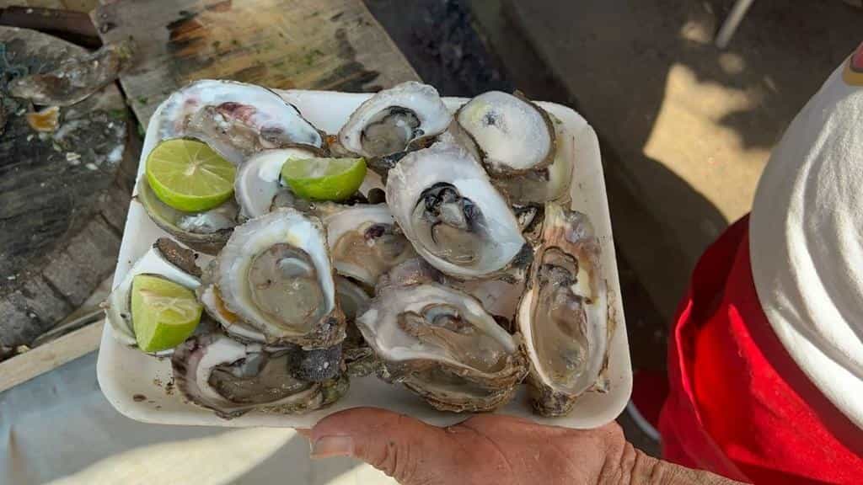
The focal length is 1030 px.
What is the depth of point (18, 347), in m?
0.611
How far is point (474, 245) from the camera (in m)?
0.520
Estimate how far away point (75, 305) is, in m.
0.620
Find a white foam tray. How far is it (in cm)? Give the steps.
Location: (373, 392)
Edge pixels: (102, 345), (615, 268)
Span in the image = sqrt((615 - 102)^2 + (345 - 268)^2) = 519 px
Actual span: about 25.0 cm
Distance = focal length * actual span / span in the image = 1030 * 25.0 / 519 = 49.6 cm
